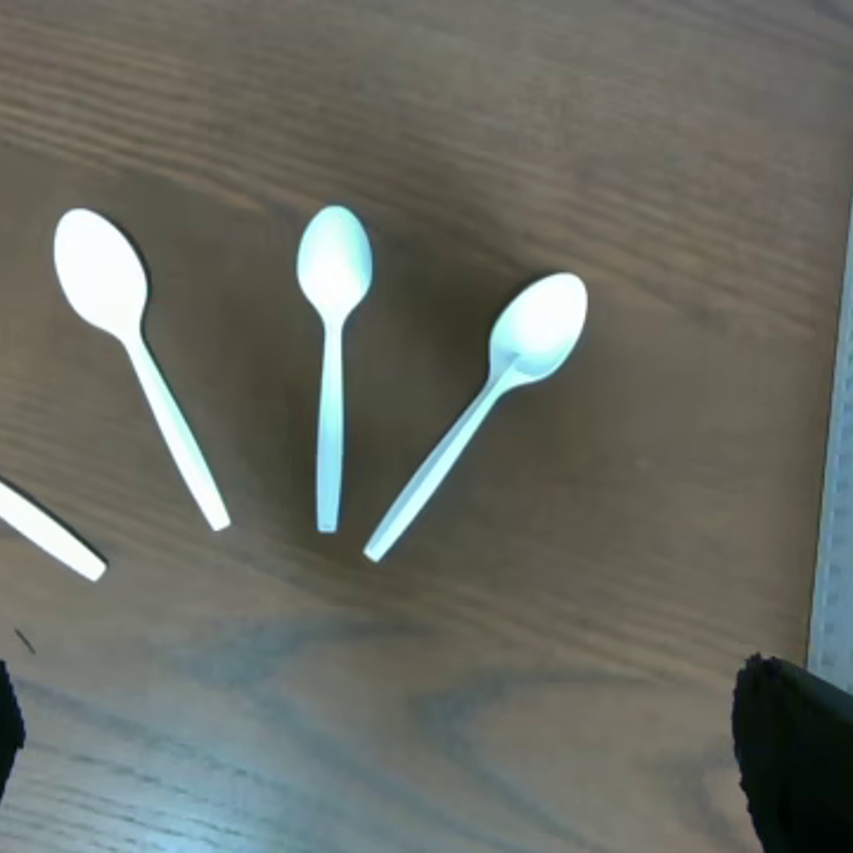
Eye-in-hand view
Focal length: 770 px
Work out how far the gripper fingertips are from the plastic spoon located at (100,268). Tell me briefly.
About 12.5 in.

